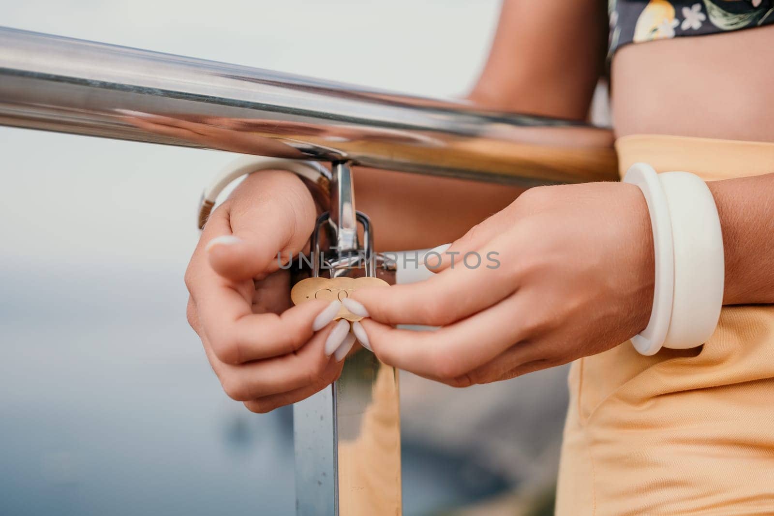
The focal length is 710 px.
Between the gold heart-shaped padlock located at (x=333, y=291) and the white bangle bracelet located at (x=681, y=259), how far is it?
approximately 0.151 m
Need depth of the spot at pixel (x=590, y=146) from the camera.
approximately 0.443 m
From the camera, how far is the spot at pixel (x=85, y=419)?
approximately 0.461 m
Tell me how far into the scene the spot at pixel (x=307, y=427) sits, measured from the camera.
approximately 0.362 m
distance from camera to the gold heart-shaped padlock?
approximately 0.325 m
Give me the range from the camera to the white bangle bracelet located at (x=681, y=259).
approximately 0.290 m
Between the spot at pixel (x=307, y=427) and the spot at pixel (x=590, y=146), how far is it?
approximately 0.244 m
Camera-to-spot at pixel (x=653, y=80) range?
approximately 0.426 m
